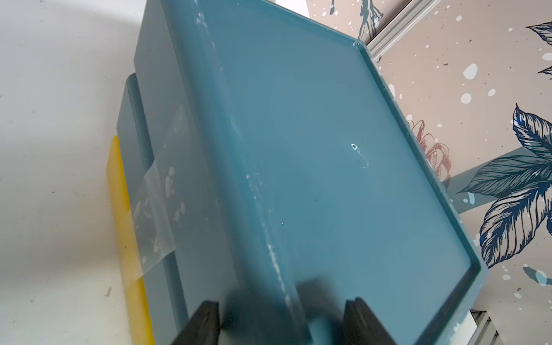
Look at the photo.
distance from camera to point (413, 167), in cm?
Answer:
~21.2 centimetres
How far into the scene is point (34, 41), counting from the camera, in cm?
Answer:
~29.9 centimetres
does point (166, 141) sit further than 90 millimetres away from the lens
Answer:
yes
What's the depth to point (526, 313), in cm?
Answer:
~58.9 centimetres
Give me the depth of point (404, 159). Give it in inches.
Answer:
~8.1 inches
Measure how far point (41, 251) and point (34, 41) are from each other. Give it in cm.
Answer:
~23.0 centimetres
